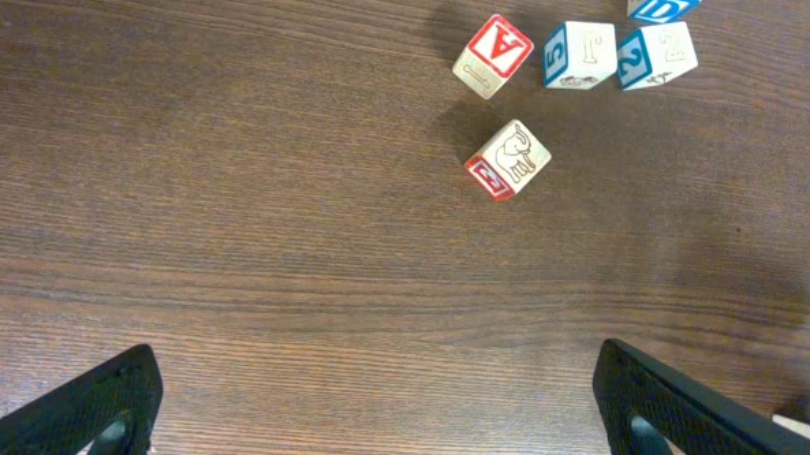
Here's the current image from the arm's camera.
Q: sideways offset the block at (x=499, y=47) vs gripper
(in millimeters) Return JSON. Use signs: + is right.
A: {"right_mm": 67}
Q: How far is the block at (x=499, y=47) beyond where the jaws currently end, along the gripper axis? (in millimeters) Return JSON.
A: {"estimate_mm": 195}
